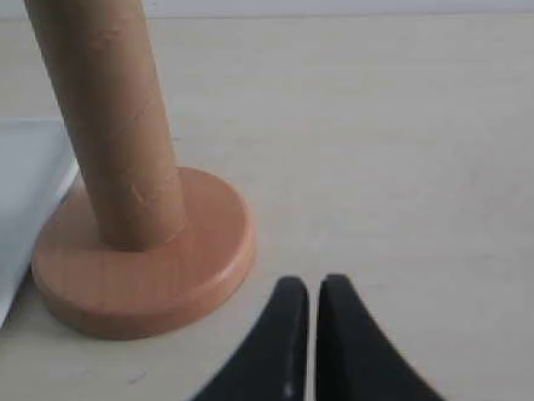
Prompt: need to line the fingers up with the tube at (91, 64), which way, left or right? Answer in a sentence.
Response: The lateral correction needed for the tube at (91, 64) is to the left.

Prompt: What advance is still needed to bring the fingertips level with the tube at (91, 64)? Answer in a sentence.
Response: The remaining forward travel before the fingers are even with the tube at (91, 64) is 167 millimetres.

